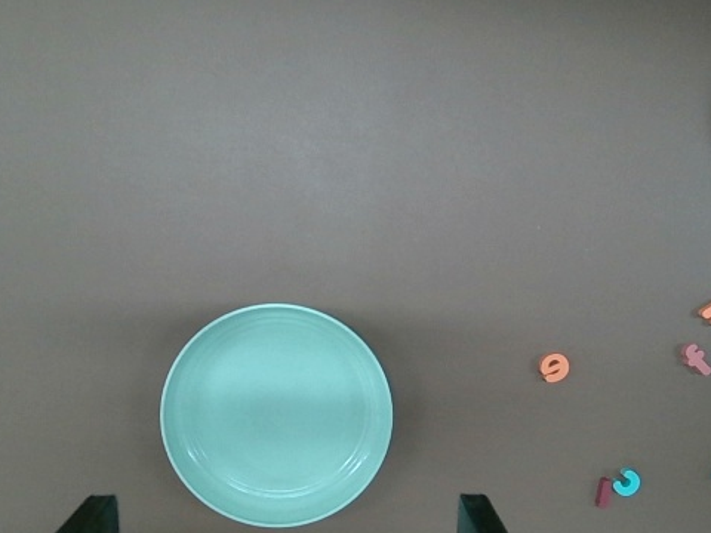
depth to the spot at x=219, y=421:
50 cm.
the spot at x=636, y=68 z distance from camera:
51 cm.
point-to-point distance the spot at x=559, y=104–the spot at x=117, y=125:
38 cm.
distance from the spot at x=62, y=256 to the spot at x=618, y=436:
52 cm.
lens-to-spot at x=62, y=256 distance:
48 cm.
camera-to-spot at x=559, y=104 distance:
51 cm.
